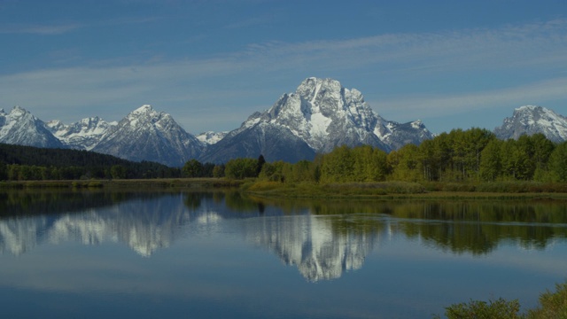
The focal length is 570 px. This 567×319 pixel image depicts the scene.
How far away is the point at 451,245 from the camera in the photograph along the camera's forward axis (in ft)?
168

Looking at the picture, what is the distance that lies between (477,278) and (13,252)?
38.7m

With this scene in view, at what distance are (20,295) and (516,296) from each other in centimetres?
2952

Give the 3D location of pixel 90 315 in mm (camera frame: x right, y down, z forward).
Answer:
(-10164, 8248, 30203)

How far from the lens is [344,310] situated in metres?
30.5

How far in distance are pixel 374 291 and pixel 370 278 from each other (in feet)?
11.6

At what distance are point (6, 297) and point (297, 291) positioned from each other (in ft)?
57.3

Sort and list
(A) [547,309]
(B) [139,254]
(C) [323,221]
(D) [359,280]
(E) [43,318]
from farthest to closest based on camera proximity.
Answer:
(C) [323,221] > (B) [139,254] > (D) [359,280] > (E) [43,318] > (A) [547,309]

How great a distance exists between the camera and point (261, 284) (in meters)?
37.1

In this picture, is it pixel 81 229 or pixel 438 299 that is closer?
pixel 438 299

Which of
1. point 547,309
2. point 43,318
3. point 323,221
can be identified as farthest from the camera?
point 323,221

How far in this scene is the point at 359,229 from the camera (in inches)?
2483

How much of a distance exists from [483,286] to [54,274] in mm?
29557

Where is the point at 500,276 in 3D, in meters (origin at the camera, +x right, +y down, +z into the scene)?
(14.60, 7.91, 38.59)

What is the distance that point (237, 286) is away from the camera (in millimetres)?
36531

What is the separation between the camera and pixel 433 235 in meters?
57.6

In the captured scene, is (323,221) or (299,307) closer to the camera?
(299,307)

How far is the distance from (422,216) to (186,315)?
5130cm

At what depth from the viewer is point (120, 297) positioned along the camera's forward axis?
34156 mm

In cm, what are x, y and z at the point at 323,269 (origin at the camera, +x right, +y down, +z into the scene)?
(296, 811, 4209)

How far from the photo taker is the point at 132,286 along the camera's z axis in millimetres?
36906

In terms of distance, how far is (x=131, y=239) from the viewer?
2346 inches

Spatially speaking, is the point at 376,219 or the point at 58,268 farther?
the point at 376,219
